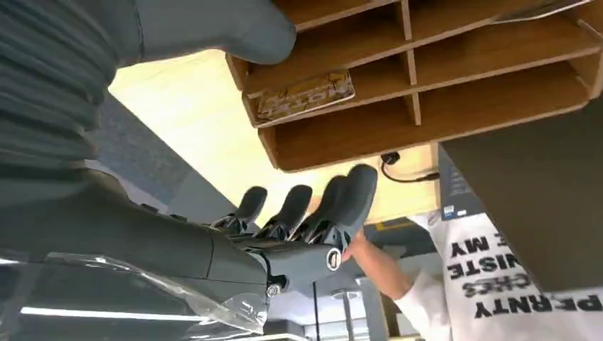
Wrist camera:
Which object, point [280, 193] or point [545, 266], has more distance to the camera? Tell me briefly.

From the camera's viewpoint, the farther of point [280, 193] and point [545, 266] is point [280, 193].

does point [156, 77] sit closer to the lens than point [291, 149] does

no

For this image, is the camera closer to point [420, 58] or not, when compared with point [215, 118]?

yes

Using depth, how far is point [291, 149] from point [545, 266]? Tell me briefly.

As the crow flies, point [291, 149] to point [545, 266] is 184 mm.

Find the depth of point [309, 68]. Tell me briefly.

Point [309, 68] lies at roughly 193 mm from the camera.

